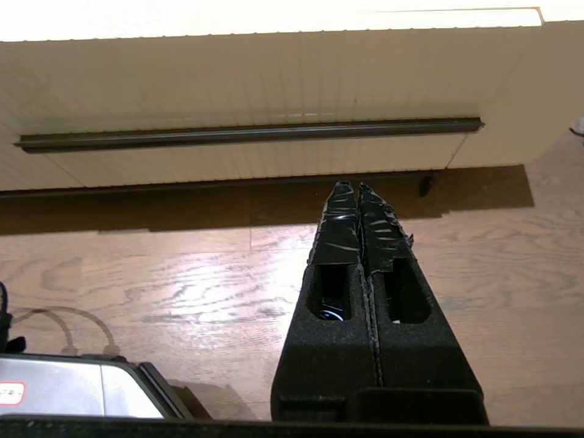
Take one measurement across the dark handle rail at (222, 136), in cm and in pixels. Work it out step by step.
Actual size ≈ 59.2 cm
Edge pixels: (14, 145), (483, 125)
Size in pixels = √((483 − 14)² + (145 − 125)²) = 469 px
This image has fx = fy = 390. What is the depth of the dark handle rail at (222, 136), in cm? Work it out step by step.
Distance = focal length × actual size ÷ size in pixels = 390 × 59.2 ÷ 469 = 49.2 cm
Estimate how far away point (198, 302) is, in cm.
69.5
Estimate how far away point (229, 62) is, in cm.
38.7
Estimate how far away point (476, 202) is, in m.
0.765
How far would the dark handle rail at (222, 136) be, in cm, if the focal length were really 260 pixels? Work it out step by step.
Distance = focal length × actual size ÷ size in pixels = 260 × 59.2 ÷ 469 = 32.8 cm
